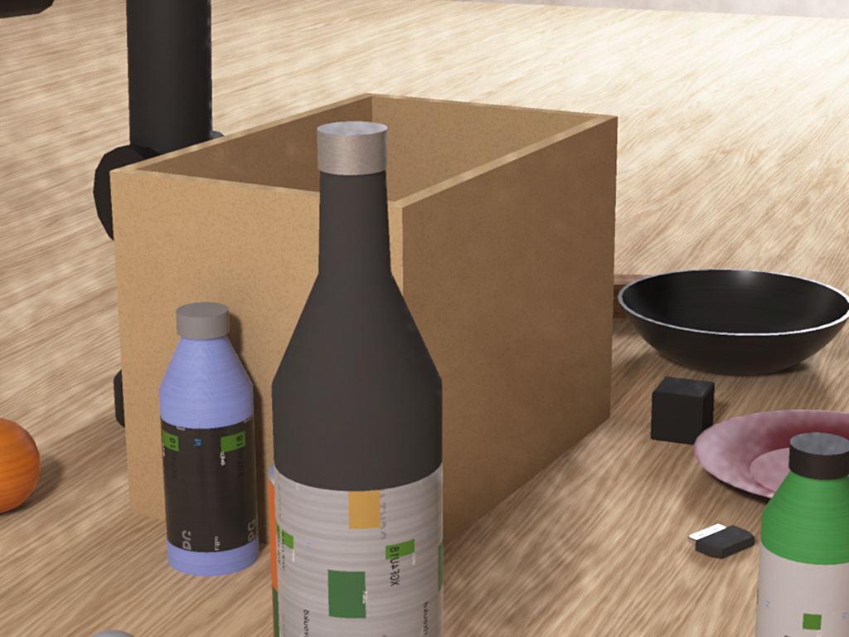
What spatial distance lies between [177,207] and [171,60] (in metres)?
0.177

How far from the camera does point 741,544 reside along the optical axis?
41.35 inches

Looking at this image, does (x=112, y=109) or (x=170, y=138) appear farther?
(x=112, y=109)

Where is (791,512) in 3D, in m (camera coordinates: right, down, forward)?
(0.179, 0.094, 0.859)

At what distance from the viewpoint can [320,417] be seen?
75.2 cm

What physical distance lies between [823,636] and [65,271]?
0.972m

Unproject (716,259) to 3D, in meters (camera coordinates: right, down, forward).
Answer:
(0.279, -0.057, 1.681)

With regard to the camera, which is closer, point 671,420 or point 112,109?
point 671,420

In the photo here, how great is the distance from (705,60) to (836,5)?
1.923ft

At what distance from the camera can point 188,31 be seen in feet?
3.836

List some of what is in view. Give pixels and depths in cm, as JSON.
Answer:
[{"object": "bottle", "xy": [357, 425], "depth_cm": 75.0}, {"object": "block", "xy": [681, 410], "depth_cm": 121.3}]

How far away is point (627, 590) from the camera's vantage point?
39.52 inches

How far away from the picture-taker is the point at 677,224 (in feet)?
5.942

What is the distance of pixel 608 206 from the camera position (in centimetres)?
121.4

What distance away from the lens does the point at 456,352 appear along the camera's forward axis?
103.9 centimetres

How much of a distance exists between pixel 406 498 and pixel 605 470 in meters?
0.428

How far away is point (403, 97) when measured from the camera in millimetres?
1280

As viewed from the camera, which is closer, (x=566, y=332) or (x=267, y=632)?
(x=267, y=632)
